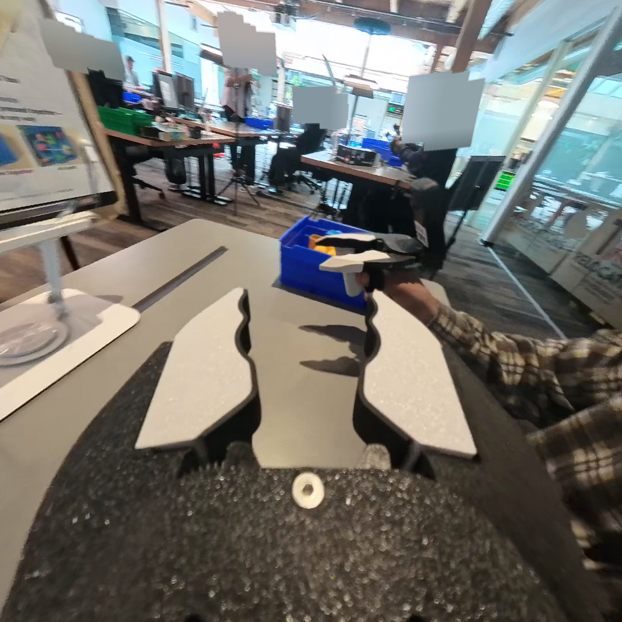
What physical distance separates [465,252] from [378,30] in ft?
8.687

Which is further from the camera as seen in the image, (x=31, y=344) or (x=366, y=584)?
(x=31, y=344)

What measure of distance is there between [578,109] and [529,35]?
2.588 metres

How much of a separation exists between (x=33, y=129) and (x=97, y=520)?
40.2 centimetres

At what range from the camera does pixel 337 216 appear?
3381 mm

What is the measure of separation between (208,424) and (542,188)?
14.315 feet

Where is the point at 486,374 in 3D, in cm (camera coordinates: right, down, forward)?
(27.7, 10.1, 41.3)

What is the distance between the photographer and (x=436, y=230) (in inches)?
13.50

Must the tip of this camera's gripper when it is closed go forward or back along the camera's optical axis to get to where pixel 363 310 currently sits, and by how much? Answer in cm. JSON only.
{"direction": "forward", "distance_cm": 41.7}

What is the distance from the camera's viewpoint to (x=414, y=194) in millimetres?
330

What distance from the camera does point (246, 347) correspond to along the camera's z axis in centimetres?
10.5

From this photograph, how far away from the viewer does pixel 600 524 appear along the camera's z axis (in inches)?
10.76

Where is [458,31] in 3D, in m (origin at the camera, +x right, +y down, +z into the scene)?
(2.685, -5.079, 4.749)

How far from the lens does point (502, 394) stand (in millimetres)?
418

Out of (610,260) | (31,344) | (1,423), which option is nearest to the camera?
(1,423)

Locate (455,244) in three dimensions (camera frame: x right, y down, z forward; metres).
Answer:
(2.006, -0.923, 3.618)

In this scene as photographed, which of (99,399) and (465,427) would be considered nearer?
(465,427)

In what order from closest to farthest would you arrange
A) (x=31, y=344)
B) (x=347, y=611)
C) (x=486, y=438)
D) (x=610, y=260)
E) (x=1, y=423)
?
(x=347, y=611)
(x=486, y=438)
(x=1, y=423)
(x=31, y=344)
(x=610, y=260)

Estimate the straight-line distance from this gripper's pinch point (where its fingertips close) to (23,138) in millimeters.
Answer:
354

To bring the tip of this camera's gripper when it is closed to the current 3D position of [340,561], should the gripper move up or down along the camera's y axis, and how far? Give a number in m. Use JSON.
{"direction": "down", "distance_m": 0.049}

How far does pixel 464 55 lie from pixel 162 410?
4314mm

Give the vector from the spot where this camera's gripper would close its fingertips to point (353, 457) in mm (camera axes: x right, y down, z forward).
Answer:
(51, 182, 164)

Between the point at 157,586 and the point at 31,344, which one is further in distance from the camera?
the point at 31,344

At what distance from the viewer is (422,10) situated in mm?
4850

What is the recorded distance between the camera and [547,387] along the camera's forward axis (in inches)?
15.06

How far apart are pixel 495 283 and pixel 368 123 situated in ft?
12.811

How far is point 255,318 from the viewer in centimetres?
47.6
